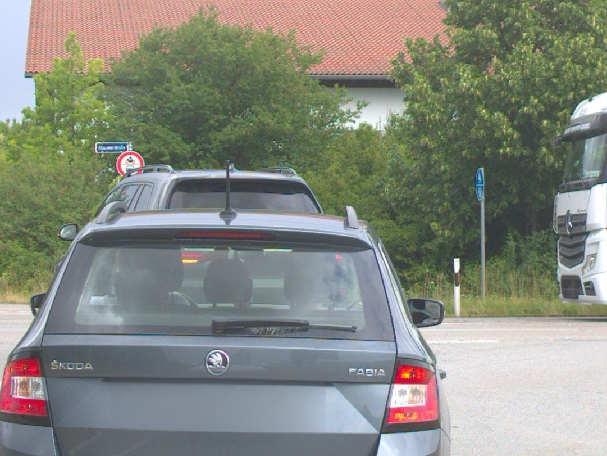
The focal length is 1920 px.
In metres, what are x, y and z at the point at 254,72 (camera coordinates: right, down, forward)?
(-1.21, -3.83, 47.92)

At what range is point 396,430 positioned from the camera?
6.30 m

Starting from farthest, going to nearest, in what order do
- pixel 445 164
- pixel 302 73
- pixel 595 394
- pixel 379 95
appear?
pixel 379 95 > pixel 302 73 > pixel 445 164 > pixel 595 394

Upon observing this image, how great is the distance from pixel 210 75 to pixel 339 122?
354cm

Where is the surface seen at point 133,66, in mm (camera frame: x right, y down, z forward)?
(-4377, -4152, 49684)

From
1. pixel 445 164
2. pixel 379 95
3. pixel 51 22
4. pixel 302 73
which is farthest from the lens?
pixel 51 22

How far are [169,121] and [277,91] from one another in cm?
286

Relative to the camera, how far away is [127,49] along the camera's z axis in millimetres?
60122

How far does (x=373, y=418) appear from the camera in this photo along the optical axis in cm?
624

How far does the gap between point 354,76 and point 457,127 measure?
17044 millimetres

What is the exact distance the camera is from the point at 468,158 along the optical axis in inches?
1636

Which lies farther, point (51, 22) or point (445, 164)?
point (51, 22)

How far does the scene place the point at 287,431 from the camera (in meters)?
6.19

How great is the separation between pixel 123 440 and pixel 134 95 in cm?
4323

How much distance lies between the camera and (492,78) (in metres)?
40.9

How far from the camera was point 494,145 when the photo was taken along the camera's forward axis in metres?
41.2

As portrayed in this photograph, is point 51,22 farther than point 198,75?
Yes

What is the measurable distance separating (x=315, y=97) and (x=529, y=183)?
874 centimetres

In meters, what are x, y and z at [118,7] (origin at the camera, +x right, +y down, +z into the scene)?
(-6.48, -7.64, 67.16)

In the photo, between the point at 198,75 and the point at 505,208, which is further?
the point at 198,75

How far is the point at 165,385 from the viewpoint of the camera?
20.2 feet

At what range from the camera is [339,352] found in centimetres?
625

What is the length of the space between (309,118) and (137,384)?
41.7m
